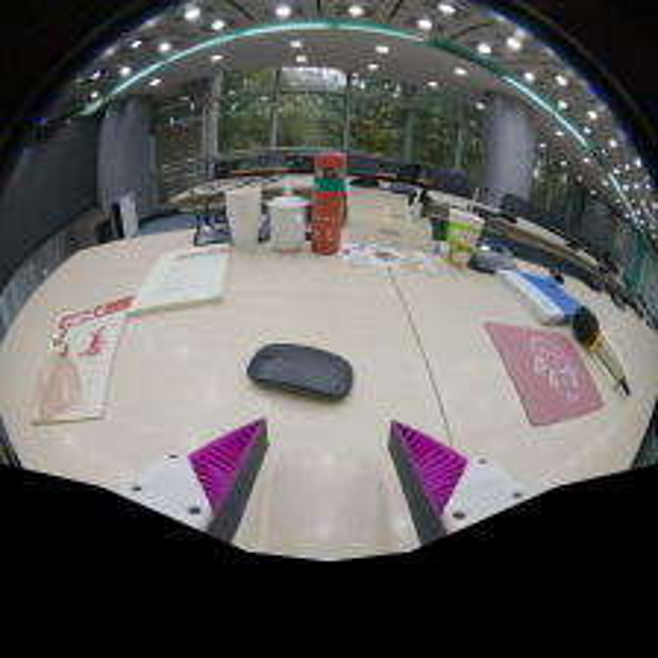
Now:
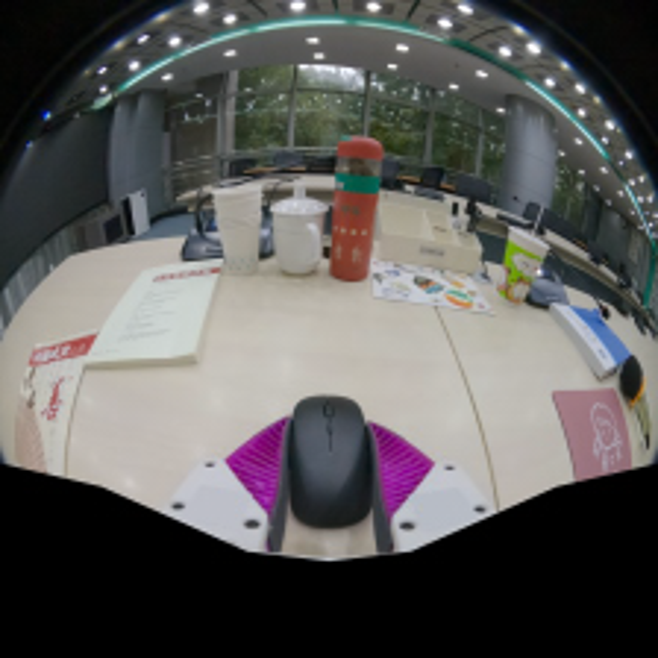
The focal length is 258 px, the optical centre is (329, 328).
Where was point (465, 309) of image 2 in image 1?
[413, 271]
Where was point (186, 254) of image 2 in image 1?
[197, 240]
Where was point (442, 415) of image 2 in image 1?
[386, 325]
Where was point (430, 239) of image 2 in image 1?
[388, 223]
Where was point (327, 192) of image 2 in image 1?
[308, 191]
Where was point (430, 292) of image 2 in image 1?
[386, 260]
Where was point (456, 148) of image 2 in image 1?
[437, 143]
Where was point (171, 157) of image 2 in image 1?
[157, 160]
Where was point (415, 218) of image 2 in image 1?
[378, 209]
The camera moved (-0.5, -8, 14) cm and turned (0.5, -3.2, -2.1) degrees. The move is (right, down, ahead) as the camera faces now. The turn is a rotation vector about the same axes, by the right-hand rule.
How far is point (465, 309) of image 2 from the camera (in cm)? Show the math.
In image 1: (413, 271)
Lens distortion: too large to triangulate
Depth by eye ≈ 36.1 cm
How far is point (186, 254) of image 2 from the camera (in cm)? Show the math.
In image 1: (197, 240)
Lens distortion: too large to triangulate
Depth by eye ≈ 44.1 cm
